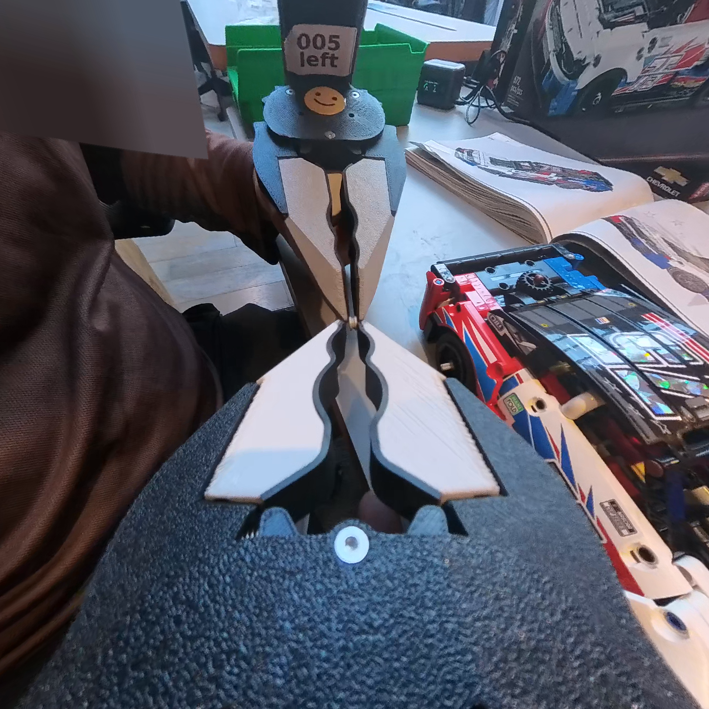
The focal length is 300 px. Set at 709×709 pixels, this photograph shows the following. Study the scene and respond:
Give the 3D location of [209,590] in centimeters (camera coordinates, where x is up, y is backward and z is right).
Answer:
(-3.6, -4.6, -2.2)

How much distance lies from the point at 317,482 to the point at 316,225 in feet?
0.437

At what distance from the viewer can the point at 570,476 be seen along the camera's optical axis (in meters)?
0.133

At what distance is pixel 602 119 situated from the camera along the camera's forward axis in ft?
1.416

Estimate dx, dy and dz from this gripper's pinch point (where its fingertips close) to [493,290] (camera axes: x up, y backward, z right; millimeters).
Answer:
(28, -43, 92)

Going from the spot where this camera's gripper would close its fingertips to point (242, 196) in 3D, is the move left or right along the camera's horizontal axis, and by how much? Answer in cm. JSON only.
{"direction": "left", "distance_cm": 10.4}

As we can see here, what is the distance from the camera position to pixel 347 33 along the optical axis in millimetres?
161

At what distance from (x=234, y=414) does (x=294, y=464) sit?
2.6 centimetres

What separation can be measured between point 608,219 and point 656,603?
33.9 centimetres

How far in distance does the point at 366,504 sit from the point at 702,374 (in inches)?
6.66

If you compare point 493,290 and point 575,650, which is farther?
point 493,290

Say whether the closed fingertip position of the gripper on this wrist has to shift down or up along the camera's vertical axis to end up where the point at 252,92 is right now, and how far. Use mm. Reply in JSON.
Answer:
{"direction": "up", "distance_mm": 358}

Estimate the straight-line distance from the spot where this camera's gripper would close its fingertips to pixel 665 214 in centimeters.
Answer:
41.3

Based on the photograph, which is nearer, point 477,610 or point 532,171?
point 477,610

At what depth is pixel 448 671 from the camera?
0.039 m

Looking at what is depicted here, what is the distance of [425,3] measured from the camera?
2.667 metres

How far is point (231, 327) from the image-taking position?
377mm

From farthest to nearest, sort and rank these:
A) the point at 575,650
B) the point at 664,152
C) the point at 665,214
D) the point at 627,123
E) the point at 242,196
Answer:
the point at 627,123 → the point at 664,152 → the point at 665,214 → the point at 242,196 → the point at 575,650

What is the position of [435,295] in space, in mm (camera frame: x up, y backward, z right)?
(41, -204, 56)

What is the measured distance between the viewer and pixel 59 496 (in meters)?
0.156

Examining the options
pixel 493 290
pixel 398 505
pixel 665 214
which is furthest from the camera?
pixel 665 214

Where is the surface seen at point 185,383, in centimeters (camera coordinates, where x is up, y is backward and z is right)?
(-2.5, -25.2, -14.4)

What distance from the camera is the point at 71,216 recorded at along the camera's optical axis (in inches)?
7.72

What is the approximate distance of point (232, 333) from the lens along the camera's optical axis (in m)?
0.369

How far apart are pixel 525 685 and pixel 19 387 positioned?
230 millimetres

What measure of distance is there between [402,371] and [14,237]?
219 mm

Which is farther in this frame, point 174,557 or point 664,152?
point 664,152
